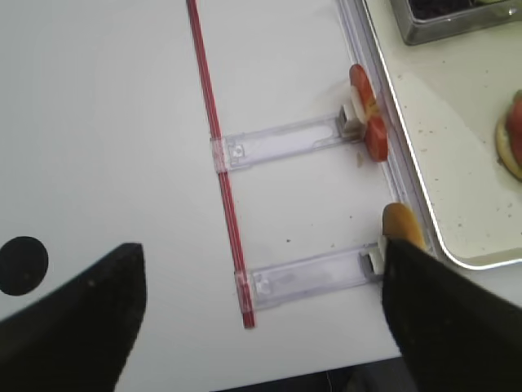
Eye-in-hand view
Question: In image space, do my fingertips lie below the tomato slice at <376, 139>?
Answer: yes

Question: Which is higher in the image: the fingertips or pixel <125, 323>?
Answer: the fingertips

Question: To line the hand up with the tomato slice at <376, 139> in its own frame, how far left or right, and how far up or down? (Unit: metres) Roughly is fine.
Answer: right by 0.10 / down by 0.03

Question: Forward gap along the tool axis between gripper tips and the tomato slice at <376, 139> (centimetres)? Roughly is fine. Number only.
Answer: 24

